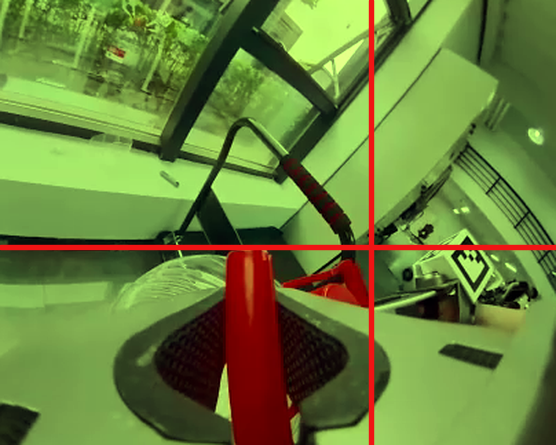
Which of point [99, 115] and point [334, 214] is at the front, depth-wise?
point [334, 214]
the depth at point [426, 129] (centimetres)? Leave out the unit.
102.6
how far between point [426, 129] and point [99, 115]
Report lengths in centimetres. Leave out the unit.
165.6
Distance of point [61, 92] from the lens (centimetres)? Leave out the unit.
43.6
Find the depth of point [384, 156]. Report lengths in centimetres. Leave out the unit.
117.9
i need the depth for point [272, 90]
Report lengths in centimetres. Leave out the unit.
103.5
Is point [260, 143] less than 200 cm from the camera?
Yes
